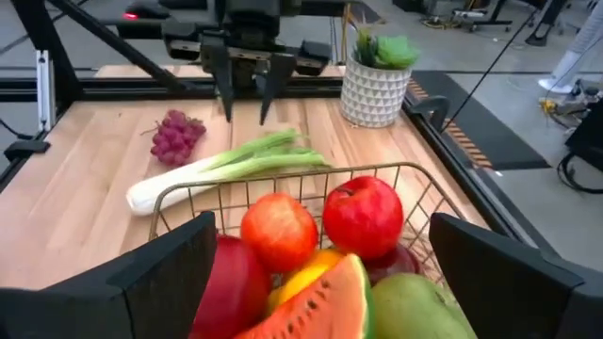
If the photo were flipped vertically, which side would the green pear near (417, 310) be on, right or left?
right

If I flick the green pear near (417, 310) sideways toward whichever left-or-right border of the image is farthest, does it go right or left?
left

